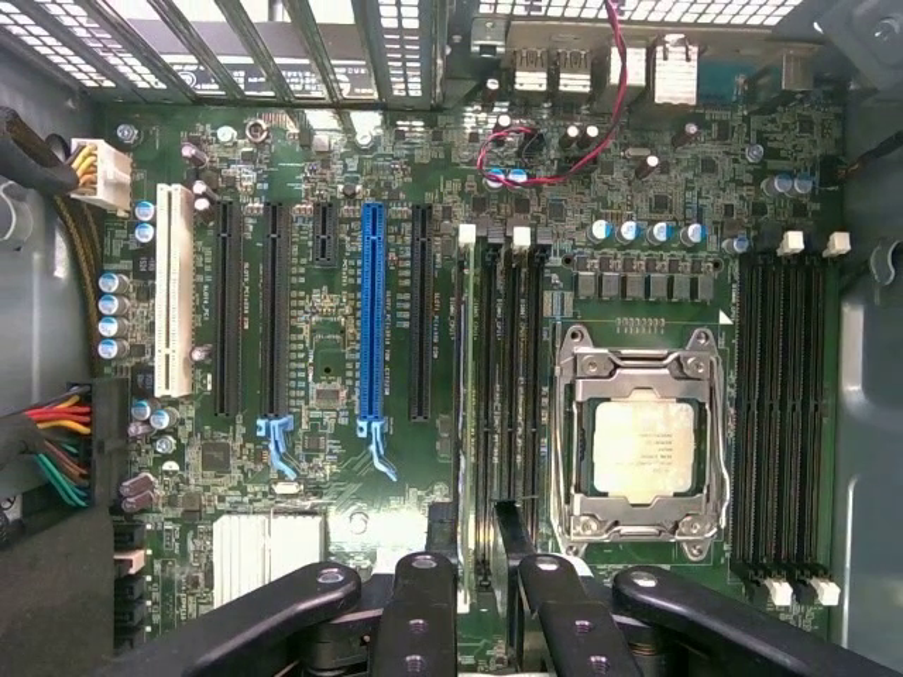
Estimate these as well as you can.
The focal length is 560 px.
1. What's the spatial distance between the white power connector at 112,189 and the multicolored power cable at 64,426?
From the white power connector at 112,189 to the multicolored power cable at 64,426 it is 9.3 cm.
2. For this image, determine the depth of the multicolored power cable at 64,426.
Measured from the camera, the multicolored power cable at 64,426 is 20.3 cm away.
